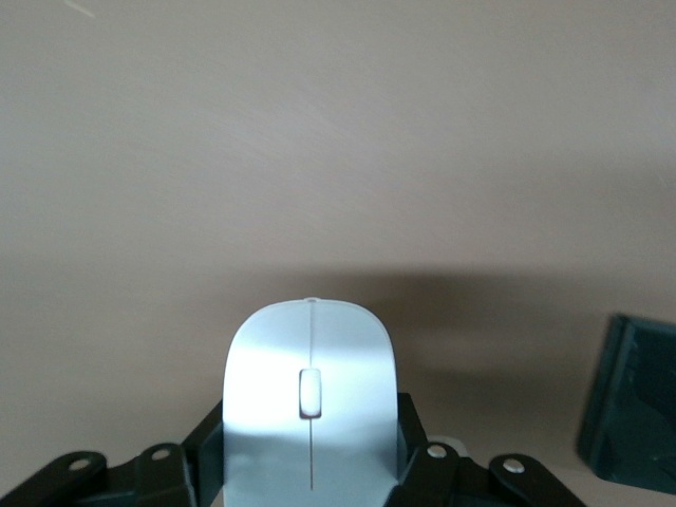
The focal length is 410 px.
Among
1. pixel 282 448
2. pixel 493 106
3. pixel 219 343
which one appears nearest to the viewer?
pixel 282 448

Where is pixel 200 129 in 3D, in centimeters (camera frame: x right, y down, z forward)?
(-7.3, -6.7, 21.2)

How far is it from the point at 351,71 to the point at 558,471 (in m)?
0.24

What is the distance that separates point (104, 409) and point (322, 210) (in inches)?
6.66

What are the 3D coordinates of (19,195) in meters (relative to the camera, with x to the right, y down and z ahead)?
(-0.174, -0.034, 0.219)

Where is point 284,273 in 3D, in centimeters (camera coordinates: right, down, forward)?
(-3.0, 0.8, 21.9)

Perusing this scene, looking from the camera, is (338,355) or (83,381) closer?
(338,355)

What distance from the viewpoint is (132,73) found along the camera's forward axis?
0.21 m

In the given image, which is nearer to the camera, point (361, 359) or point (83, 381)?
point (361, 359)

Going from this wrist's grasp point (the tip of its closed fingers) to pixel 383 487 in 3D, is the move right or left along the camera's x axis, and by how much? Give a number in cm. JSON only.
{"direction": "right", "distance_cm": 2.4}

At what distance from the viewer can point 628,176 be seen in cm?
20.7

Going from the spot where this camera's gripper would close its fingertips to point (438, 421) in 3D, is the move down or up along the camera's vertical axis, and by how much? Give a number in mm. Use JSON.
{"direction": "down", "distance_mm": 28}

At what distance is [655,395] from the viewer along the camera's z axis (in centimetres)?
20.4

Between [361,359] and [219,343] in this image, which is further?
[219,343]

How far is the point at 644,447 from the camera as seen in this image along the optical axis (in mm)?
208

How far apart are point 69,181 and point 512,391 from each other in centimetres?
26.5

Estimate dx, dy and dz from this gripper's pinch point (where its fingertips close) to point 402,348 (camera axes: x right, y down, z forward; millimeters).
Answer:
(44, -14, 57)

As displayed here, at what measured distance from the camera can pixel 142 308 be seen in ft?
0.74

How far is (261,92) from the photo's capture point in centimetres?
20.8

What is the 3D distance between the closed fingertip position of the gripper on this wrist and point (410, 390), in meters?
0.08

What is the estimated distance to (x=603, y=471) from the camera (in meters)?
0.21

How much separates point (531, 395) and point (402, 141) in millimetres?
153

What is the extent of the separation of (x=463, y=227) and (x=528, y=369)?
0.09 metres

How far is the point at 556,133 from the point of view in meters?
0.21

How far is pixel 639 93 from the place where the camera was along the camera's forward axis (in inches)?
7.94

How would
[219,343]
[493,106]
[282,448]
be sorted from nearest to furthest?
[282,448] → [493,106] → [219,343]

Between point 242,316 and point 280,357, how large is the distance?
97 millimetres
